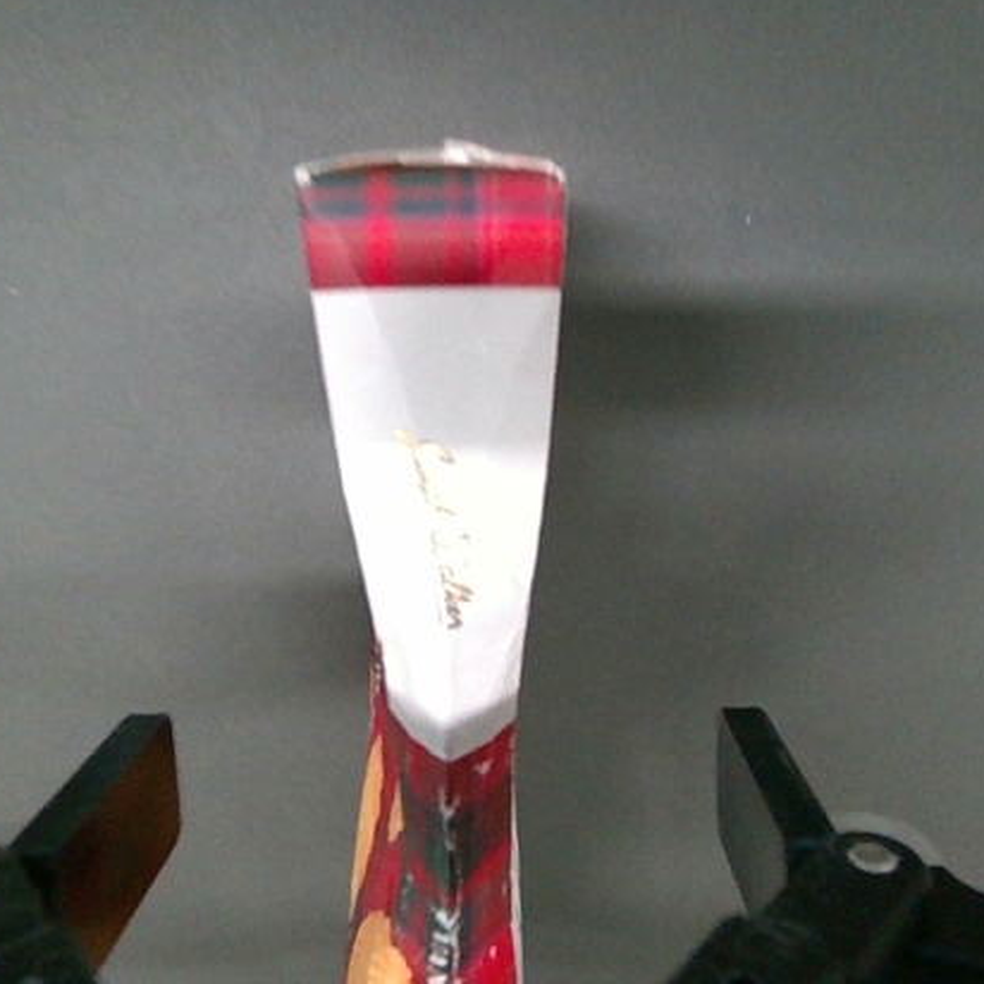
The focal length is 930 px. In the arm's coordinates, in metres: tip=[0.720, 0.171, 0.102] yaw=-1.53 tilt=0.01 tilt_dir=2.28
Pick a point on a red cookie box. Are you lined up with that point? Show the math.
Red cookie box: pixel (443, 486)
Going straight down, the gripper lands at: (439, 719)
Error right in the picture ≈ 0.003 m
Error up in the picture ≈ 0.045 m
Picture right, in the arm's axes = (cos(yaw), sin(yaw)) = (cos(-1.53), sin(-1.53)) = (0.041, -0.999)
Picture up, in the arm's axes = (-sin(yaw), cos(yaw)) = (0.999, 0.041)
Move = error right × picture right + error up × picture up = 0.003 × (0.041, -0.999) + 0.045 × (0.999, 0.041) = (0.045, -0.001) m
New position = tip + move = (0.720, 0.171) + (0.045, -0.001) = (0.765, 0.170) m
Length of the move = √(0.045² + (-0.001)²) = 0.045 m
Lined up (within 0.02 m)? 0.045 ≥ 0.02, so no
